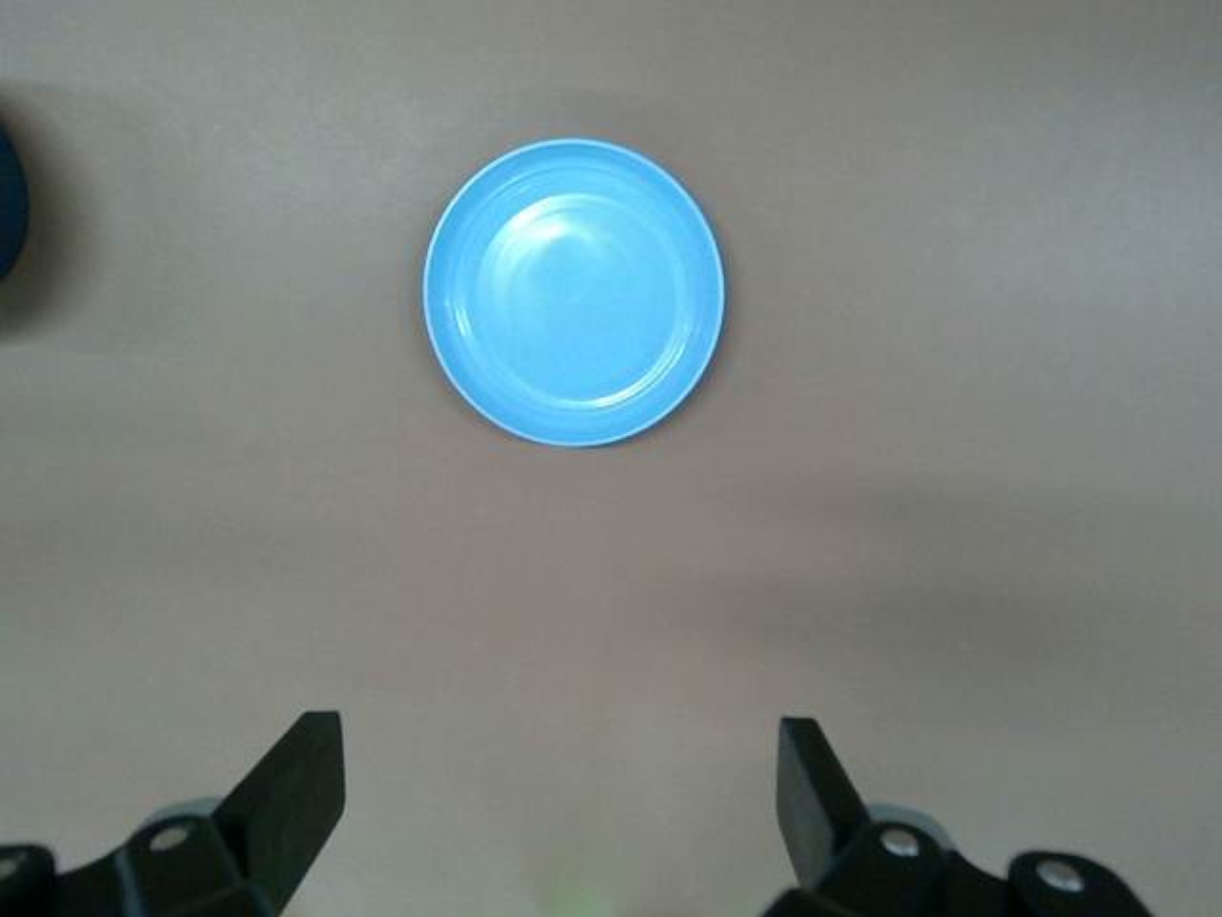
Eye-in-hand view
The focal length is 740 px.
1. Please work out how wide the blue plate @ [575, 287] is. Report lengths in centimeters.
Looks like 19.9 centimeters.
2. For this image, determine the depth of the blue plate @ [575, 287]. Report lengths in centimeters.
Its depth is about 50.4 centimeters.
